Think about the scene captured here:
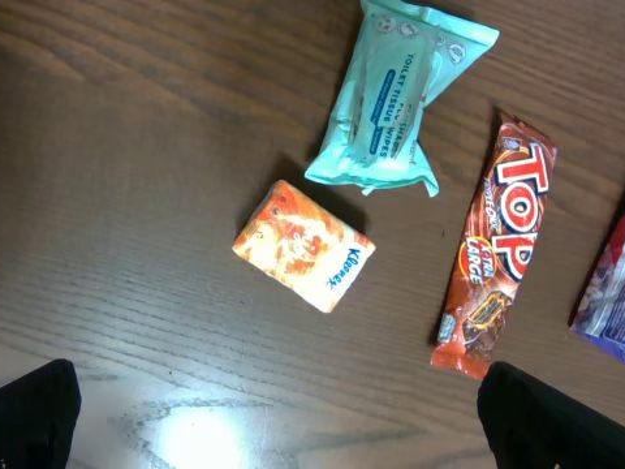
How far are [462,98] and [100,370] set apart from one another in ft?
1.010

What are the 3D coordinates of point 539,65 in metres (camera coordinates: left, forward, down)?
(-0.159, 0.311, -0.119)

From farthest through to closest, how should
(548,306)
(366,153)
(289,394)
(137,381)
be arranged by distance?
(548,306), (289,394), (137,381), (366,153)

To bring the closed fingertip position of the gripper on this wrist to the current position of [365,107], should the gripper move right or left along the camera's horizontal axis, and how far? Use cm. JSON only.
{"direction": "right", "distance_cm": 3.9}

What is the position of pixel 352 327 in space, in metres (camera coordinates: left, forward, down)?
(-0.027, 0.301, 0.065)

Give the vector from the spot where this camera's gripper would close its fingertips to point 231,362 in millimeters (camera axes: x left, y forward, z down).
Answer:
(47, 191, 54)

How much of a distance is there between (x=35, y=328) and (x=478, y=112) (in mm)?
332

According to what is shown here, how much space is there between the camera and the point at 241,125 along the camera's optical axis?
27.3 centimetres

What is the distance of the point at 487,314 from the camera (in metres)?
0.300

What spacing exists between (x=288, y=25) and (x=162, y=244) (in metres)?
0.164

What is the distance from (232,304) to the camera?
283 millimetres

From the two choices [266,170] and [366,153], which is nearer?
[366,153]

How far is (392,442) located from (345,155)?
212 mm

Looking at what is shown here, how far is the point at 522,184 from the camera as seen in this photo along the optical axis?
0.955 feet

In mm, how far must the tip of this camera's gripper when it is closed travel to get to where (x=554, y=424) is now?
54

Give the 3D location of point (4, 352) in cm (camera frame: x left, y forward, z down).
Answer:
(19.9, 25.5, 7.6)

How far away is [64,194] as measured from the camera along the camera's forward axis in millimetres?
255

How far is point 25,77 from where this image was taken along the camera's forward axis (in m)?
0.244

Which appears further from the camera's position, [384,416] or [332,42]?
[384,416]

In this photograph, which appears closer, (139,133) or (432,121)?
(139,133)

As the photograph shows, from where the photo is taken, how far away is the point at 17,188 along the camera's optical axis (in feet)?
0.816

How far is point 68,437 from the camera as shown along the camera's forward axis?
9.5 centimetres

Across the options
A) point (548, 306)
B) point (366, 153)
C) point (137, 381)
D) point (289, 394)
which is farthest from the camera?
point (548, 306)

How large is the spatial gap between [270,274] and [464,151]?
0.162 m

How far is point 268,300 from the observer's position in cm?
28.7

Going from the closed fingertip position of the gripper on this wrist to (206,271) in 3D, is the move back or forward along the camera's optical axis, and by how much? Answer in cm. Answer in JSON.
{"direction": "forward", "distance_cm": 18.2}

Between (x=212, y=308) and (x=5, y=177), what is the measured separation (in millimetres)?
154
